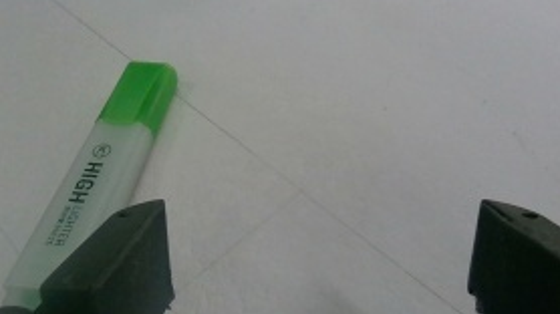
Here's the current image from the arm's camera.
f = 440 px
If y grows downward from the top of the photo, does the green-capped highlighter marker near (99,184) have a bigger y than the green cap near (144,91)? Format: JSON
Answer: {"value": "yes"}
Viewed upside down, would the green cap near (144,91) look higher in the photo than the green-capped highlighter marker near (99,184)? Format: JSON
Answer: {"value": "no"}
